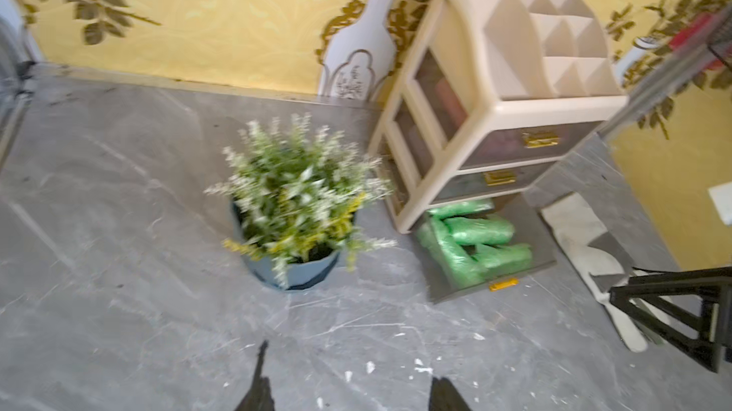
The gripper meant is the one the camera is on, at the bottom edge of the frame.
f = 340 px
**Depth of the green roll @ column 472, row 231 from the viewer? Measure in mm.**
about 495mm

**Left/right offset of the green roll @ column 472, row 231 with respect to the end effector? Measure in mm.**
right: 185mm

